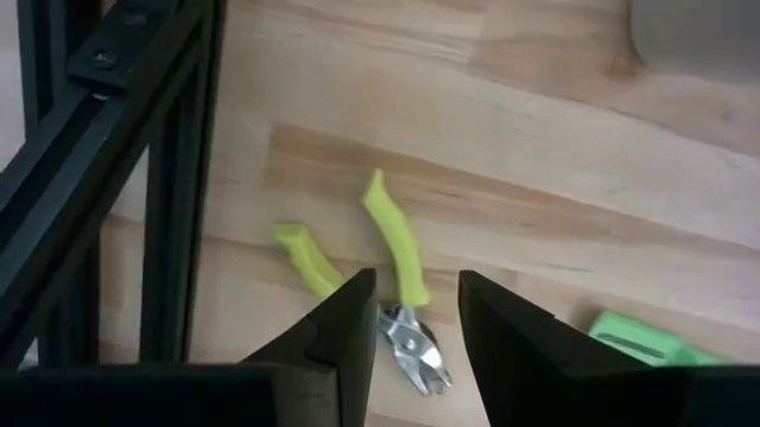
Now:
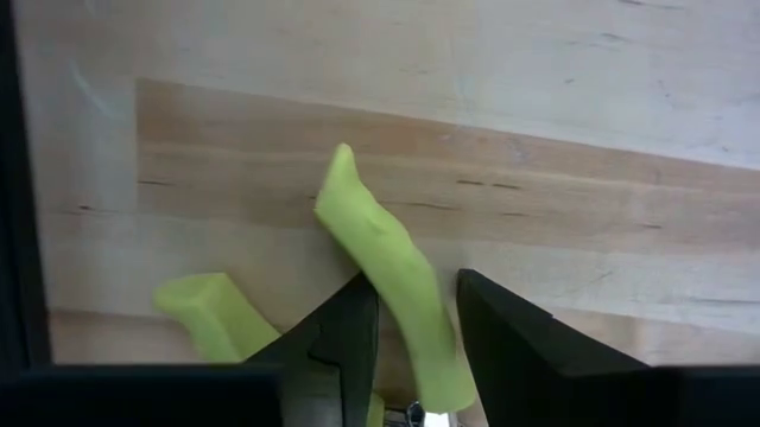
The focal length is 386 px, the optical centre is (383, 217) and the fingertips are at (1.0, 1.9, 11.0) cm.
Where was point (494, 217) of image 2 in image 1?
[447, 210]
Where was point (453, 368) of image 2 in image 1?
[420, 286]
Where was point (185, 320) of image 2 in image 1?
[289, 248]
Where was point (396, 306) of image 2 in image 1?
[396, 254]
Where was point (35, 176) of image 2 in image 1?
[210, 162]
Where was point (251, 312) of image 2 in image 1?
[315, 249]
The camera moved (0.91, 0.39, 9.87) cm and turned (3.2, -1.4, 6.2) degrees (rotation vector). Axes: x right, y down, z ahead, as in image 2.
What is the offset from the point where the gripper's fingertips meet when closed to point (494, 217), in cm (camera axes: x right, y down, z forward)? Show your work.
Match in image 1: (447, 210)
Lens distortion: small
Without the rotation = (447, 210) rotated by (-3.2, 1.4, -6.2) degrees = (457, 224)
Disparity in x = 457 − 494 = -37 px
Pixels from centre = 457 − 383 = 74 px
Depth = (focal length × move right − pixels from centre × move ahead) / disparity = (386 × 0.91 − 74 × 9.87) / (-37) = (351.26 − 730.38) / (-37) = -379.12 / (-37) = 10.2 cm
Right of the camera = (x − centre x) × depth / focal length = (494 − 383) × 10.2 / 386 = 2.9 cm
Down from the camera = (y − centre y) × depth / focal length = (217 − 217) × 10.2 / 386 = 0.0 cm
From the fingertips = (right, down, depth) − fingertips = (2.9, 0.0, 10.2) − (1.0, 1.9, 11.0) = (1.9, -1.9, -0.8) cm
Is that point where the fingertips would close? no
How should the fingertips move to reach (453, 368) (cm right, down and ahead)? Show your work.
Match in image 1: (420, 286)
Lens distortion: small
Without the rotation = (420, 286) rotated by (-3.2, 1.4, -6.2) degrees = (439, 304)
Disparity in y = 304 − 368 = -64 px
Pixels from centre = 304 − 217 = 87 px
Depth = (focal length × move down − pixels from centre × move ahead) / disparity = (386 × 0.39 − 87 × 9.87) / (-64) = (150.54 − 858.69) / (-64) = -708.15 / (-64) = 11.1 cm
Right of the camera = (x − centre x) × depth / focal length = (453 − 383) × 11.1 / 386 = 2.0 cm
Down from the camera = (y − centre y) × depth / focal length = (368 − 217) × 11.1 / 386 = 4.3 cm
From the fingertips = (right, down, depth) − fingertips = (2.0, 4.3, 11.1) − (1.0, 1.9, 11.0) = (1.0, 2.4, 0.1) cm
Is that point where the fingertips would close? no
